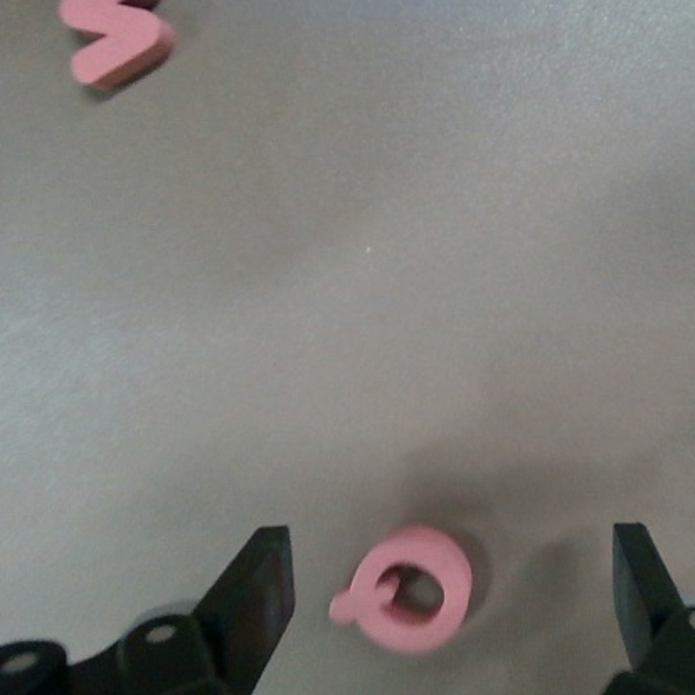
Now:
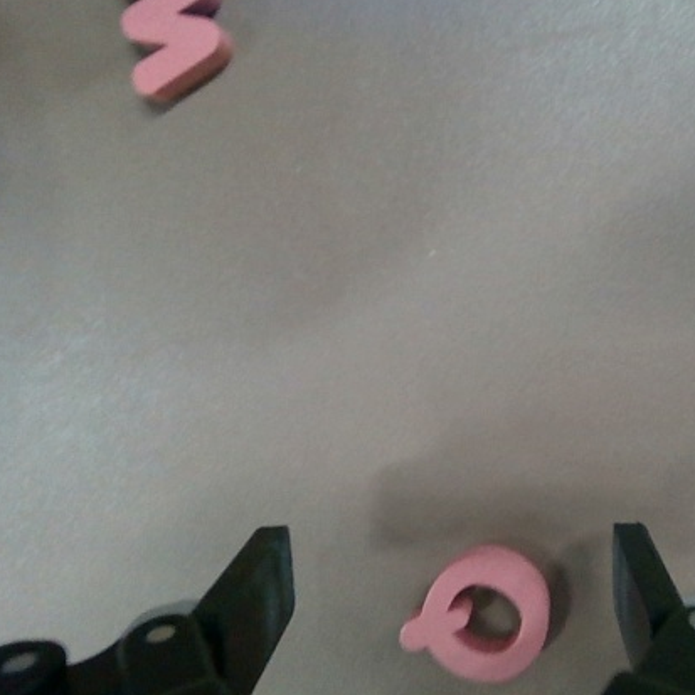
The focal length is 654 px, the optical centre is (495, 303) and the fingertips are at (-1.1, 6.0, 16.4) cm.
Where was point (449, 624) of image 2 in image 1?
[376, 598]
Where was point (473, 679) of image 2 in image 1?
[398, 650]
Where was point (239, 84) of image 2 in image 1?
[180, 77]
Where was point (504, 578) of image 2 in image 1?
[428, 556]
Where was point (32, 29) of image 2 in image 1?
out of view
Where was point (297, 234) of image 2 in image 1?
[237, 226]
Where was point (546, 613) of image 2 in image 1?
[467, 589]
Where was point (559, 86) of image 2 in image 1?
[495, 92]
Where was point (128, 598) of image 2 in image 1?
[69, 573]
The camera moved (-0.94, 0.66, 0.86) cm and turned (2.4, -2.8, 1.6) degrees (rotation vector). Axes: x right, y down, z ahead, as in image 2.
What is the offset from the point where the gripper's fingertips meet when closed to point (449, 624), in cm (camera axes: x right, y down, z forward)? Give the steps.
Match in image 1: (376, 598)
Lens distortion: small
With the camera's turn undone = (376, 598) rotated by (-2.4, 2.8, -1.6) degrees = (415, 632)
Disparity in x = 415 − 449 = -34 px
Pixels from centre = 415 − 495 = -80 px
Depth = (focal length × move right − pixels from centre × move ahead) ÷ disparity = (654 × (-0.94) − (-80) × 0.86) ÷ (-34) = (-614.76 − (-68.8)) ÷ (-34) = -545.96 ÷ (-34) = 16.1 cm
Right of the camera = (x − centre x) × depth ÷ focal length = (449 − 495) × 16.1 ÷ 654 = -1.1 cm
Down from the camera = (y − centre y) × depth ÷ focal length = (624 − 303) × 16.1 ÷ 654 = 7.9 cm
Offset = (right, down, depth) − fingertips = (-1.1, 7.9, 16.1) − (-1.1, 6.0, 16.4) = (0.0, 1.9, -0.3) cm
Would closing now pinch that exact spot? no
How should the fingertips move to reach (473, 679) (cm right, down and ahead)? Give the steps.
Match in image 1: (398, 650)
Lens distortion: small
With the camera's turn undone = (398, 650) rotated by (-2.4, 2.8, -1.6) degrees = (439, 686)
Disparity in x = 439 − 473 = -34 px
Pixels from centre = 439 − 495 = -56 px
Depth = (focal length × move right − pixels from centre × move ahead) ÷ disparity = (654 × (-0.94) − (-56) × 0.86) ÷ (-34) = (-614.76 − (-48.16)) ÷ (-34) = -566.6 ÷ (-34) = 16.7 cm
Right of the camera = (x − centre x) × depth ÷ focal length = (473 − 495) × 16.7 ÷ 654 = -0.6 cm
Down from the camera = (y − centre y) × depth ÷ focal length = (679 − 303) × 16.7 ÷ 654 = 9.6 cm
Offset = (right, down, depth) − fingertips = (-0.6, 9.6, 16.7) − (-1.1, 6.0, 16.4) = (0.5, 3.6, 0.3) cm
Would closing now pinch that exact spot? no
